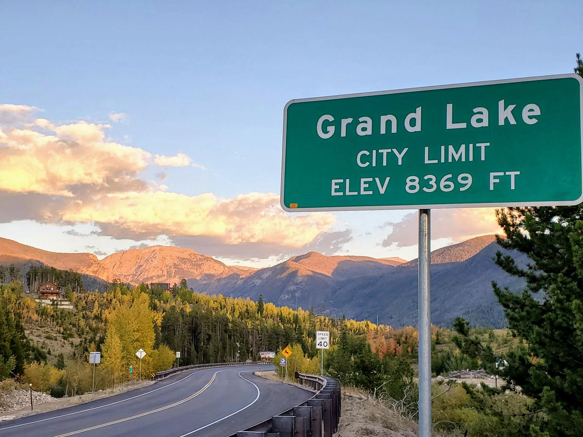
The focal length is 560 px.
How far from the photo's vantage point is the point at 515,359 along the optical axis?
44.0 ft

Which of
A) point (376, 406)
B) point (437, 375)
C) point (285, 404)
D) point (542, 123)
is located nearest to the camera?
point (542, 123)

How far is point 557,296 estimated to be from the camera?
10.9 metres

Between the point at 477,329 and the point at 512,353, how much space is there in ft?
184

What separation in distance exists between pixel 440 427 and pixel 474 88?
75.7ft

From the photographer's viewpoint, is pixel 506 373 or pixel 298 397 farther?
pixel 298 397

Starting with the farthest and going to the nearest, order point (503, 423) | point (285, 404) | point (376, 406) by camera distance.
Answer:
1. point (285, 404)
2. point (376, 406)
3. point (503, 423)

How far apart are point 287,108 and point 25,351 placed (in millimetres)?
72544

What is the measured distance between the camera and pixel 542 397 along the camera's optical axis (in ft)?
34.0

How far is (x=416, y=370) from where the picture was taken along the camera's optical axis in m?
59.5

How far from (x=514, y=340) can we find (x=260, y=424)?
63.7m

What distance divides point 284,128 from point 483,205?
1260 mm

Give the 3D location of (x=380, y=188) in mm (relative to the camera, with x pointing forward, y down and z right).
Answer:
(3158, -167, 499)

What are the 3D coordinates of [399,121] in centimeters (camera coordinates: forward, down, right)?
(322, -56, 62)

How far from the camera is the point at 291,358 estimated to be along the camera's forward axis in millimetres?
55375

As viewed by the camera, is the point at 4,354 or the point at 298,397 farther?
the point at 4,354

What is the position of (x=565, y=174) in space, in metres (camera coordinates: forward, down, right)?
(2.86, -0.23, 1.39)

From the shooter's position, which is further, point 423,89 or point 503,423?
point 503,423

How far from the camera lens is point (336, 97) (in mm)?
3389

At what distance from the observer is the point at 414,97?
3229 mm

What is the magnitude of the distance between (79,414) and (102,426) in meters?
4.26

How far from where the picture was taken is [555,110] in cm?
294

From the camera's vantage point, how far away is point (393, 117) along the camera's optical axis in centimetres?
324
